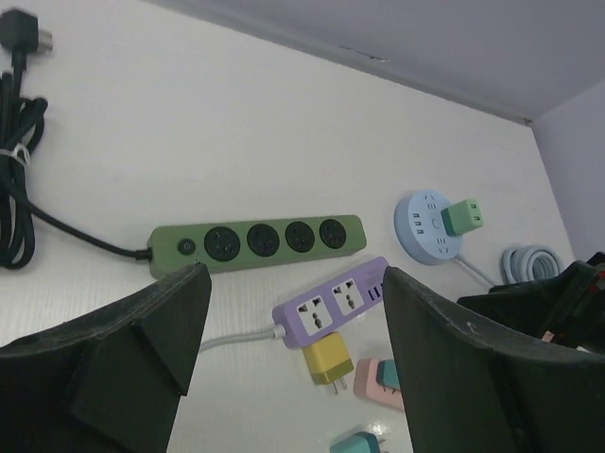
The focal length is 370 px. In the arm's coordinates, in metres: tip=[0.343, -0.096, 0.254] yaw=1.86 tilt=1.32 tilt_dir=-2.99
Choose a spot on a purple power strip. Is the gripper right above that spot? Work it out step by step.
Purple power strip: pixel (309, 316)
Spot straight below the gripper: (180, 332)
Gap right in the image: about 0.123 m
Gap up in the image: about 0.022 m
Image right, in the arm's axes = (cos(yaw), sin(yaw)) = (cos(1.86), sin(1.86)) = (-0.285, 0.958)
Image up, in the arm's axes = (-sin(yaw), cos(yaw)) = (-0.958, -0.285)
Move = gap right * image right + gap up * image up = 0.123 * (-0.285, 0.958) + 0.022 * (-0.958, -0.285) = (-0.056, 0.112) m
Goal = tip + move = (0.343, -0.096) + (-0.056, 0.112) = (0.287, 0.016) m
Distance to move = sqrt((-0.056)^2 + 0.112^2) = 0.125 m
Lined up (within 0.02 m)? 0.125 >= 0.02, so no
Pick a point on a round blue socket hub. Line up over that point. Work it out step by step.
Round blue socket hub: pixel (421, 231)
Spot straight below the gripper: (180, 332)
Gap right in the image: about 0.297 m
Gap up in the image: about 0.152 m
Image right, in the arm's axes = (cos(yaw), sin(yaw)) = (cos(1.86), sin(1.86)) = (-0.285, 0.958)
Image up, in the arm's axes = (-sin(yaw), cos(yaw)) = (-0.958, -0.285)
Move = gap right * image right + gap up * image up = 0.297 * (-0.285, 0.958) + 0.152 * (-0.958, -0.285) = (-0.230, 0.241) m
Goal = tip + move = (0.343, -0.096) + (-0.230, 0.241) = (0.113, 0.145) m
Distance to move = sqrt((-0.230)^2 + 0.241^2) = 0.333 m
Lined up before moving (within 0.02 m)? 0.333 >= 0.02, so no
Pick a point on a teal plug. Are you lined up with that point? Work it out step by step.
Teal plug: pixel (388, 377)
Spot straight below the gripper: (180, 332)
Gap right in the image: about 0.212 m
Gap up in the image: about -0.038 m
Image right, in the arm's axes = (cos(yaw), sin(yaw)) = (cos(1.86), sin(1.86)) = (-0.285, 0.958)
Image up, in the arm's axes = (-sin(yaw), cos(yaw)) = (-0.958, -0.285)
Move = gap right * image right + gap up * image up = 0.212 * (-0.285, 0.958) + (-0.038) * (-0.958, -0.285) = (-0.024, 0.214) m
Goal = tip + move = (0.343, -0.096) + (-0.024, 0.214) = (0.319, 0.118) m
Distance to move = sqrt((-0.024)^2 + 0.214^2) = 0.215 m
Lined up (within 0.02 m)? 0.215 >= 0.02, so no
